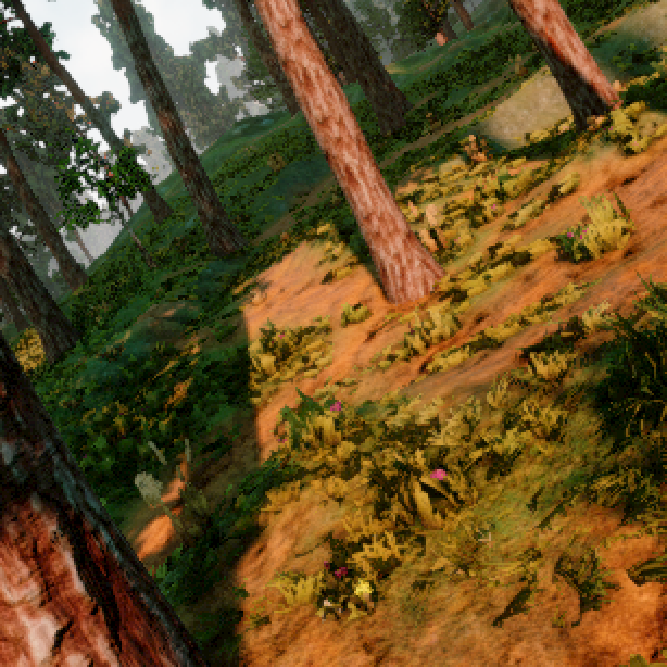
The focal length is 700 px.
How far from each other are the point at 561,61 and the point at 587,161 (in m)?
2.96

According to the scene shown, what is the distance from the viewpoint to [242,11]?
145 ft

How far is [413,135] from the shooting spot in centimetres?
2703

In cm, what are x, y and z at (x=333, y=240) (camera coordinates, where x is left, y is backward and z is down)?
(9, -1442, -196)

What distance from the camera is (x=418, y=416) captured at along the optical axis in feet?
16.3

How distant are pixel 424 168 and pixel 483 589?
14.3m

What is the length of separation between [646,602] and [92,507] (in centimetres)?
214

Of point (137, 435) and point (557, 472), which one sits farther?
point (137, 435)

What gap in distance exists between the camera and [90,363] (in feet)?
44.5

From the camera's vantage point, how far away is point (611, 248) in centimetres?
728

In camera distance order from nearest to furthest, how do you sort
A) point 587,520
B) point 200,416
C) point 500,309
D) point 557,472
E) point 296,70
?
point 587,520 → point 557,472 → point 500,309 → point 296,70 → point 200,416

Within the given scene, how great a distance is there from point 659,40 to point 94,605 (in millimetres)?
20355

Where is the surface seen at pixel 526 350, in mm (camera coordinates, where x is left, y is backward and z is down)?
(-1208, -4891, 89)

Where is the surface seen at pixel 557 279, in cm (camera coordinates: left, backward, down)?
(-217, -753, -59)

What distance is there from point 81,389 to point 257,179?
20131mm

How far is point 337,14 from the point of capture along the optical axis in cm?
2838

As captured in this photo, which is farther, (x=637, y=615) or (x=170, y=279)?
(x=170, y=279)

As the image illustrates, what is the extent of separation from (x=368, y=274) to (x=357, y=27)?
23875 millimetres

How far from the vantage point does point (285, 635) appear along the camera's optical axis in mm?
3639

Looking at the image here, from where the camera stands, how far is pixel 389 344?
29.2ft

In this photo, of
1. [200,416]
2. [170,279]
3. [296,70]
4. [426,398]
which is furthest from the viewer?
[170,279]

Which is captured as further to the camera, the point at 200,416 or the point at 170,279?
the point at 170,279

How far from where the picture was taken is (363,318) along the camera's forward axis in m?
10.1
